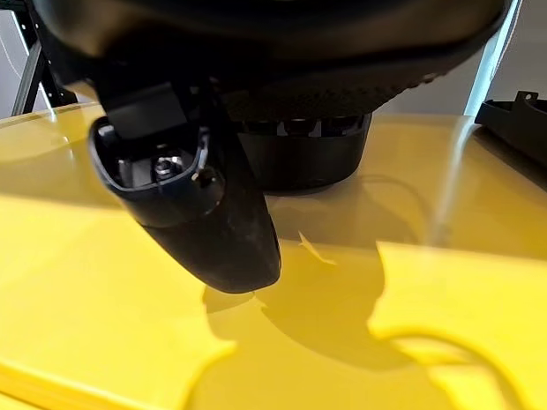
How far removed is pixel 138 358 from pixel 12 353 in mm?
39

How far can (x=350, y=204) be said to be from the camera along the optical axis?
163mm

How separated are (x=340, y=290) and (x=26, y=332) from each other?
0.110 metres

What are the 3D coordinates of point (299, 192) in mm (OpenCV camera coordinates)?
(17, -8, 176)

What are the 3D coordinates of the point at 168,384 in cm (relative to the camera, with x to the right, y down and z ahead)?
(-3.0, 5.1, 7.4)

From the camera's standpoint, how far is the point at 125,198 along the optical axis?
51 millimetres

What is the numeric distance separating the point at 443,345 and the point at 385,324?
0.060ft

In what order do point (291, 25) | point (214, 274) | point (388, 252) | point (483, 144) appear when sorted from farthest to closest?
point (483, 144) > point (388, 252) > point (214, 274) > point (291, 25)

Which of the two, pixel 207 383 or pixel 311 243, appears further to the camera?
pixel 311 243

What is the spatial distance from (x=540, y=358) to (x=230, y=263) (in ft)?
0.331

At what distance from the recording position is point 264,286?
82 mm

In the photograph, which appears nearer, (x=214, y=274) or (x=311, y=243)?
(x=214, y=274)

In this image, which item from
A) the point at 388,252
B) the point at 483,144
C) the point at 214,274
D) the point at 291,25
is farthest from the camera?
the point at 483,144

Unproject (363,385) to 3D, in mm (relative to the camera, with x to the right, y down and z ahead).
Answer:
(26, 52, 74)

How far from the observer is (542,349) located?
8.2 cm

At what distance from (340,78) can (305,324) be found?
0.075 metres

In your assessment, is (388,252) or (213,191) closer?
(213,191)

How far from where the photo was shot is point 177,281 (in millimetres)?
106

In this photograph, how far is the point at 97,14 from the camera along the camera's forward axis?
0.138 feet

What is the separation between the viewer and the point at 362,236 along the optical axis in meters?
0.133

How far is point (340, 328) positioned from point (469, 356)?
4.1 cm

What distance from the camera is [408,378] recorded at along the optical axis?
0.247 feet

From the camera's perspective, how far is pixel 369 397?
7.1 cm
